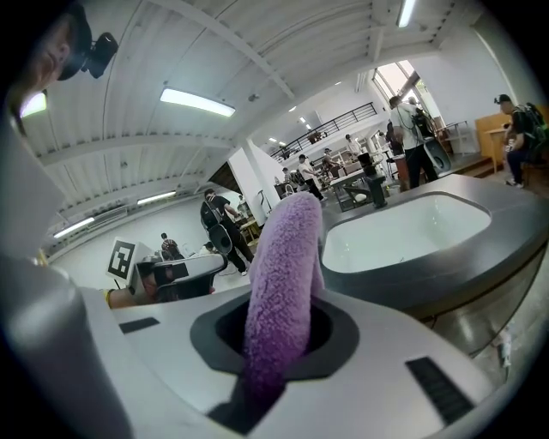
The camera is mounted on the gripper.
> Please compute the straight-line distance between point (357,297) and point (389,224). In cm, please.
I get 26.4 cm.
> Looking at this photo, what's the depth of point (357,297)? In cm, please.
16.3 cm or so.
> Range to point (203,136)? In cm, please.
I'd estimate 236.6 cm.
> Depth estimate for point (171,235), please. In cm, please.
It's 387.8 cm away.
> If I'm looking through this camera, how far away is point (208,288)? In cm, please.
Approximately 17.8 cm.
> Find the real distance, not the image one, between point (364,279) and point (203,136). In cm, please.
~342.8 cm
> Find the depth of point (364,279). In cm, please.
Its depth is about 18.4 cm.
